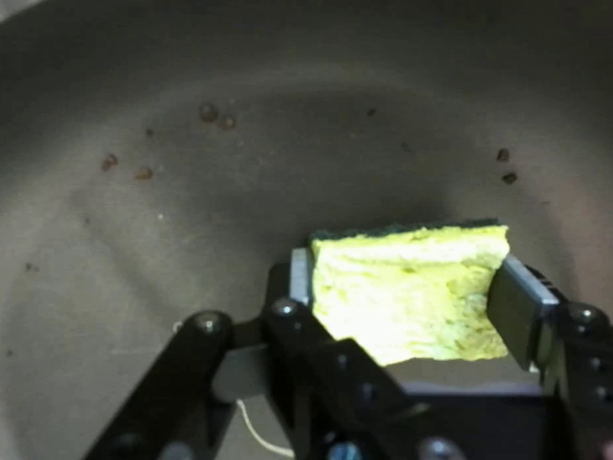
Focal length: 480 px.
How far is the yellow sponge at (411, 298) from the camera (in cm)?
16.1
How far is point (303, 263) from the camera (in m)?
0.15
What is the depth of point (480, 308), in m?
0.16
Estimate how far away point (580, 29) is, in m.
0.14
